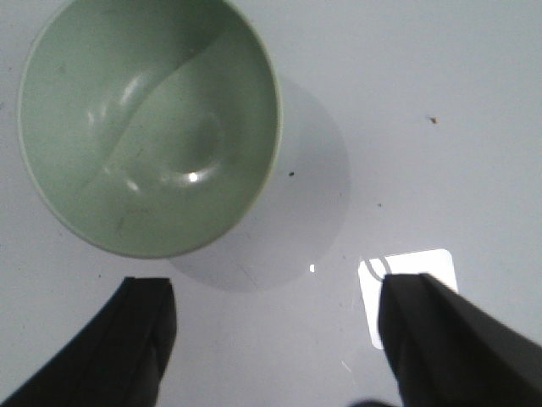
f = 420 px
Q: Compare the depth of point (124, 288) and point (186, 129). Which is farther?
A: point (186, 129)
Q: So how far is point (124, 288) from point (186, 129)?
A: 17.2 centimeters
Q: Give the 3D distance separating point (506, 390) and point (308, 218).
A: 18.6 centimeters
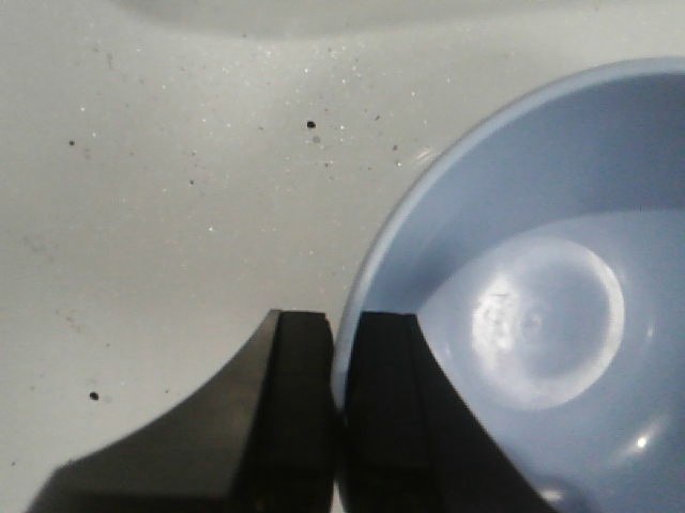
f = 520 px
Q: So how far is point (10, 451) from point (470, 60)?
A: 19.6 centimeters
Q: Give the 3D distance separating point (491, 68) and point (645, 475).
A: 13.1 centimeters
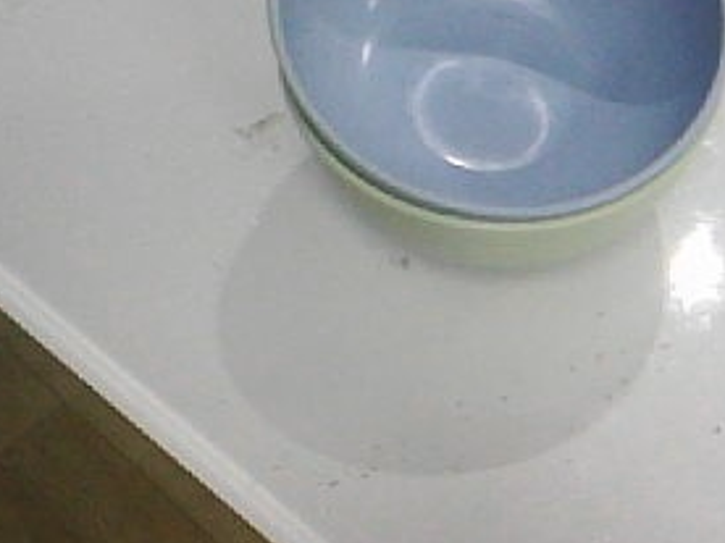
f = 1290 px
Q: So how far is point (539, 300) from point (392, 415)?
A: 6.1 centimeters
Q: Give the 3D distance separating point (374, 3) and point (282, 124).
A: 5.7 centimeters
